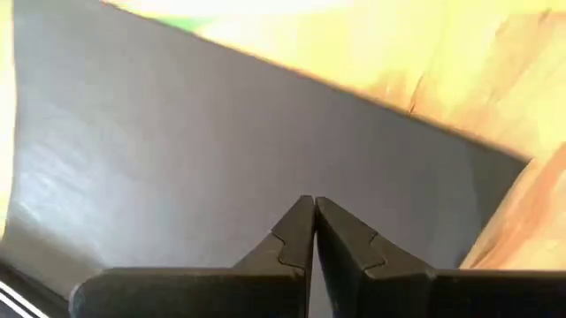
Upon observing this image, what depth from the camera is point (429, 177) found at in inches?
5.35

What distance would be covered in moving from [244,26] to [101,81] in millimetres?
108

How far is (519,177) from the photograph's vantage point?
124 millimetres

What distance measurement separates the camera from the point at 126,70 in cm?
17.8

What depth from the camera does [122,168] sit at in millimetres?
195

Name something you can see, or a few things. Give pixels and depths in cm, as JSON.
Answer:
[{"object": "dark grey sheet", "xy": [178, 150], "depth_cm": 17.8}]

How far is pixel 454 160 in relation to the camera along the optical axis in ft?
0.43

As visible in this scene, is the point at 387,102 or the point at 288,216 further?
the point at 387,102

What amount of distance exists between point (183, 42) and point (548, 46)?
6.74 inches

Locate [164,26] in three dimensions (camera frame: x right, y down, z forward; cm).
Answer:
(-6.9, -7.8, 16.4)

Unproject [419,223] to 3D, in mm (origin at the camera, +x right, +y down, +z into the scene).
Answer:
(67, 31, 141)

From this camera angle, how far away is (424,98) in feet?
0.42

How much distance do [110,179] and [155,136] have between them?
52 millimetres

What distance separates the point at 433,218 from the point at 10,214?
1.063 ft

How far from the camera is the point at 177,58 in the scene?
0.544ft

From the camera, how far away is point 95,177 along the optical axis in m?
0.20

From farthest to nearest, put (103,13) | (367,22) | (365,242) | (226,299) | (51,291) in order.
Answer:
1. (51,291)
2. (103,13)
3. (367,22)
4. (365,242)
5. (226,299)
